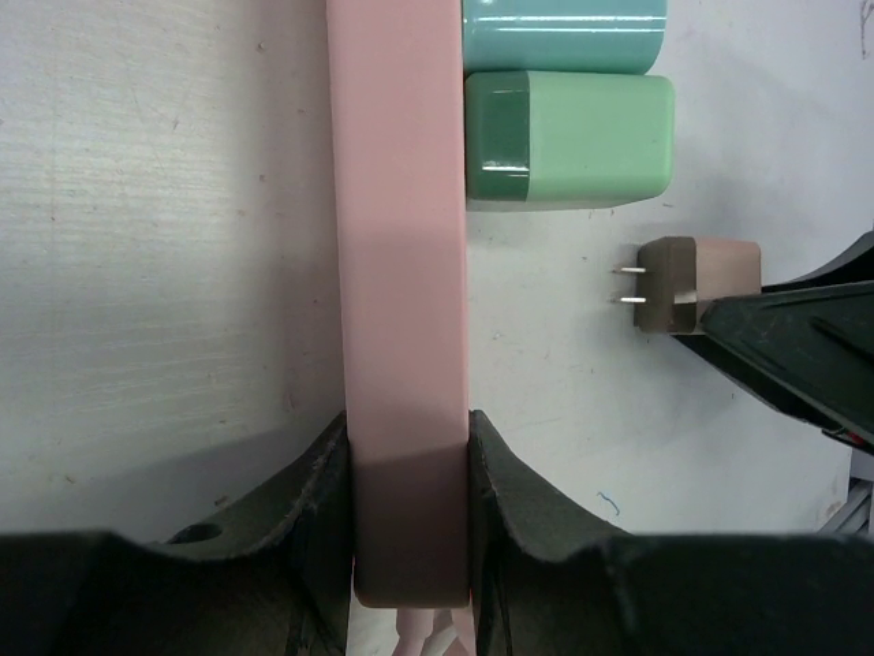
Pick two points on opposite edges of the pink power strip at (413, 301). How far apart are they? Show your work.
Real span ≈ 2.6 cm
Opposite edges: (342, 305), (466, 299)
Span in pixels = √((466 - 342)² + (305 - 299)²) = 124 px
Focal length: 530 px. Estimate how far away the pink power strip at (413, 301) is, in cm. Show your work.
Depth = focal length × real span / span in pixels = 530 × 2.6 / 124 = 11.1 cm
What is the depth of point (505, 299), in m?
0.19
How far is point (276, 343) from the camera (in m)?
0.14
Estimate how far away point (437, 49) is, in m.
0.10
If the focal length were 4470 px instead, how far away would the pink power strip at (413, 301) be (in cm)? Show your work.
Depth = focal length × real span / span in pixels = 4470 × 2.6 / 124 = 93.7 cm
